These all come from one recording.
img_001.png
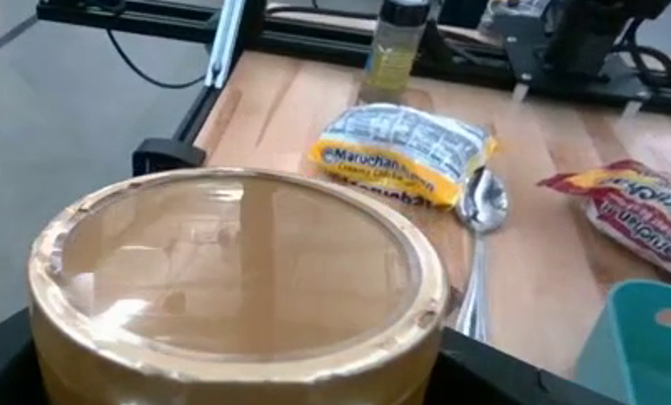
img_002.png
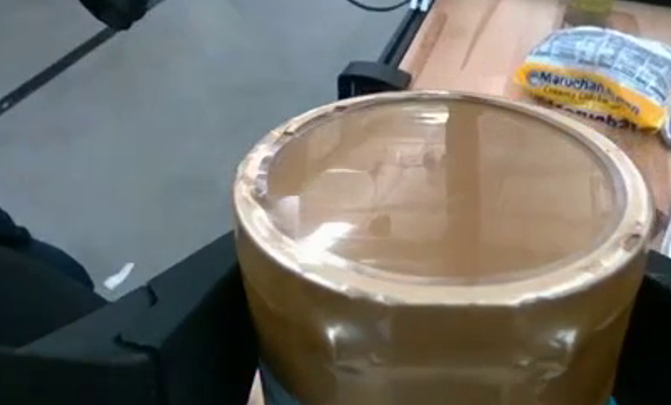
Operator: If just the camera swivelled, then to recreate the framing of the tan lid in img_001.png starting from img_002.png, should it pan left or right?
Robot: right
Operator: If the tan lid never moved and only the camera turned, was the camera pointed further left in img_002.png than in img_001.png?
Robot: yes
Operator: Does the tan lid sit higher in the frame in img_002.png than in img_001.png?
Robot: yes
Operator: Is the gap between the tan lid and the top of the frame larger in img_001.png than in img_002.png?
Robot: yes
